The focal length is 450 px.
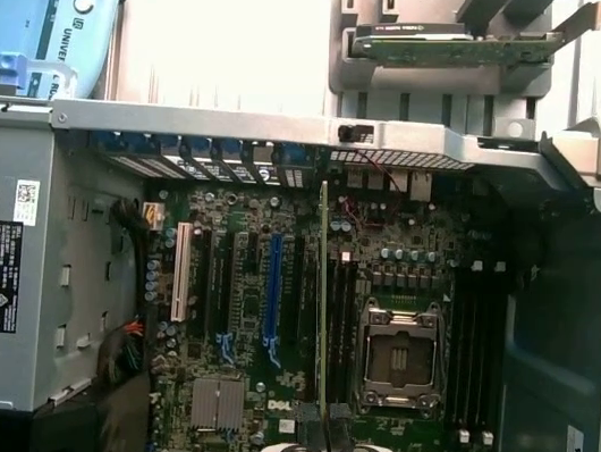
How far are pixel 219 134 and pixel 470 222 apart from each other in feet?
0.818

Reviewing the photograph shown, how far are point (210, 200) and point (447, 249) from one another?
0.708 feet

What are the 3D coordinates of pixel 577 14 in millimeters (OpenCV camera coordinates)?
(199, -151, 323)

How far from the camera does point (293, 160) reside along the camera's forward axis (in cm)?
29.2

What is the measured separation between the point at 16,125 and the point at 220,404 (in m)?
0.266

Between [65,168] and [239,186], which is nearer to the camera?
[65,168]

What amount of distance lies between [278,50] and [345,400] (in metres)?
0.327

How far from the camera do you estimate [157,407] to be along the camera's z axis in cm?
39.0

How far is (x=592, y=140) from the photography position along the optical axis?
25.4cm

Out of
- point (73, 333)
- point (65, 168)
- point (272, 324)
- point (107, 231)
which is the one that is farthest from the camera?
point (272, 324)

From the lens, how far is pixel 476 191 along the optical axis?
1.234 feet

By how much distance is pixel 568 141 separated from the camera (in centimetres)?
25.5

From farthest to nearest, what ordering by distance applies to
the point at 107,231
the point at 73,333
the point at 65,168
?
the point at 107,231 → the point at 73,333 → the point at 65,168

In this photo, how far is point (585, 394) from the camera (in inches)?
10.78

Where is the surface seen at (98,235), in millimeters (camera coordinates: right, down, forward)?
(-146, 7, 322)

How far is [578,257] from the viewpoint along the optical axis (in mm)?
295

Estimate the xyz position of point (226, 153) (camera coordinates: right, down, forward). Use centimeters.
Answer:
(-4.8, -4.7, 29.3)

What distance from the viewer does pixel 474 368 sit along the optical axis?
1.274 ft

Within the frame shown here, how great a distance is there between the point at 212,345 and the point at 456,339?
0.711ft

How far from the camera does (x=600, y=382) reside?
0.253 metres

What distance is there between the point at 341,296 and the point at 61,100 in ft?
0.847

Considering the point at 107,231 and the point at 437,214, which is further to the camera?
the point at 437,214

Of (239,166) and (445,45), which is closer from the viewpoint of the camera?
(239,166)
